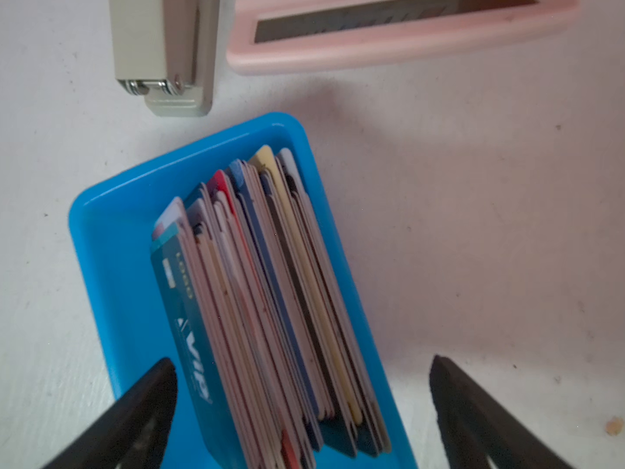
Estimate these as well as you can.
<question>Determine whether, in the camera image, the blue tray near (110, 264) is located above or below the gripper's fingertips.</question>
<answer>above</answer>
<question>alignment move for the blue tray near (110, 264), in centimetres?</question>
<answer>7.2 centimetres to the left and 1.7 centimetres up</answer>
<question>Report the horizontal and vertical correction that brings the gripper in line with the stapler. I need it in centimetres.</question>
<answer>5.1 centimetres to the left and 9.5 centimetres up</answer>
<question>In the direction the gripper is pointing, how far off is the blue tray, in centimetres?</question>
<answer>3.2 centimetres</answer>
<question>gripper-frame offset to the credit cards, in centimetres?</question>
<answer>1.2 centimetres to the left, 1.5 centimetres up and 1.1 centimetres forward</answer>
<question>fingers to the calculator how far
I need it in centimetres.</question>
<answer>11.0 centimetres</answer>
